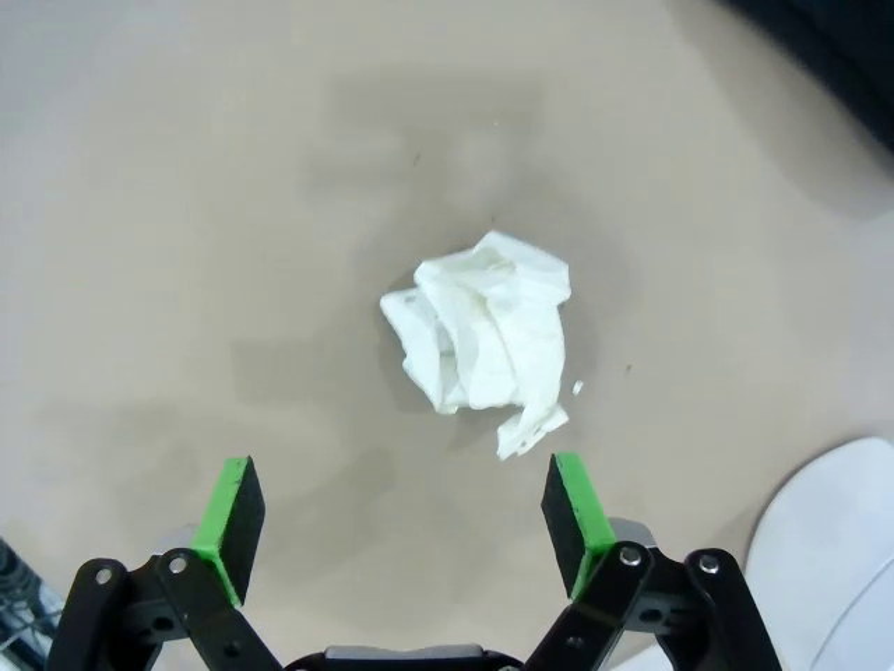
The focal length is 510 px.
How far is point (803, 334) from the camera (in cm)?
21.3
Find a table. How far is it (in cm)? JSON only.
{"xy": [168, 168], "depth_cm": 17.6}
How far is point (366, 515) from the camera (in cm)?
23.3
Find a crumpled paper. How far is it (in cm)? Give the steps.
Pixel: (484, 343)
Edges: (414, 383), (560, 318)
Size in pixels = sqrt((560 - 414)**2 + (383 - 318)**2) = 160 px
Actual size ~ 6.1 cm
Distance from the camera = focal length * actual size / size in pixels = 510 * 6.1 / 160 = 19.4 cm
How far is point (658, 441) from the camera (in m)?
0.227
